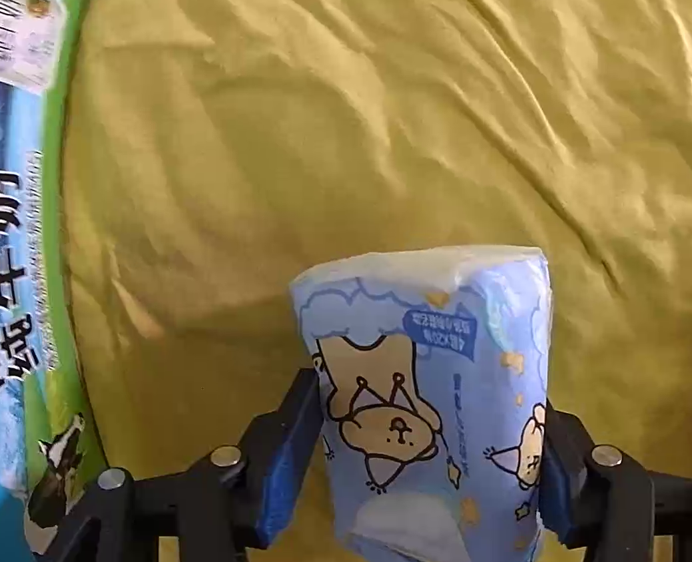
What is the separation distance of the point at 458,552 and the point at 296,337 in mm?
81

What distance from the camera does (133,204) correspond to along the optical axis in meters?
0.13

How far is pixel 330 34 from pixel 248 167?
0.05m

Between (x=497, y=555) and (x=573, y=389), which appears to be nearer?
(x=497, y=555)

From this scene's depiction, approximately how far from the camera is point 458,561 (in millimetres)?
86

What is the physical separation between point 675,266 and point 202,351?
0.17 meters

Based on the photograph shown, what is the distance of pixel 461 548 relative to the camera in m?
0.09

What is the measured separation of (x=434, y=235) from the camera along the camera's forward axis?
0.399 ft

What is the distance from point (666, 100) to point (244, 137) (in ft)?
0.48

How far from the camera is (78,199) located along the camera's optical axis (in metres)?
0.13

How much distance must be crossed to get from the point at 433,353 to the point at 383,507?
0.05 metres

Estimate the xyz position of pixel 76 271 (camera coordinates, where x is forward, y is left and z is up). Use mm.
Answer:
(132, 105, 3)

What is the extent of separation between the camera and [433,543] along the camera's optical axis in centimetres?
9.0

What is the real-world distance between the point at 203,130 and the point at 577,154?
0.12 meters

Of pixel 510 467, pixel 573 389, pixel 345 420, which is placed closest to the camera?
pixel 510 467

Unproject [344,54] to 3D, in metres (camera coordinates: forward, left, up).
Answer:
(0.113, 0.003, 0.070)

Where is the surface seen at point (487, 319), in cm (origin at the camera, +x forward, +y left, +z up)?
(7.4, -2.7, -0.7)

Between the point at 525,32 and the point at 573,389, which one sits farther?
the point at 573,389

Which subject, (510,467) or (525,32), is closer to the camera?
(510,467)

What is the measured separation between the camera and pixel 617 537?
0.05m

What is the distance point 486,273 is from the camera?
7.4cm

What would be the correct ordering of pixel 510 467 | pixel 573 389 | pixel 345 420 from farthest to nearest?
pixel 573 389, pixel 345 420, pixel 510 467

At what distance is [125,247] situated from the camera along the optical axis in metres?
0.14
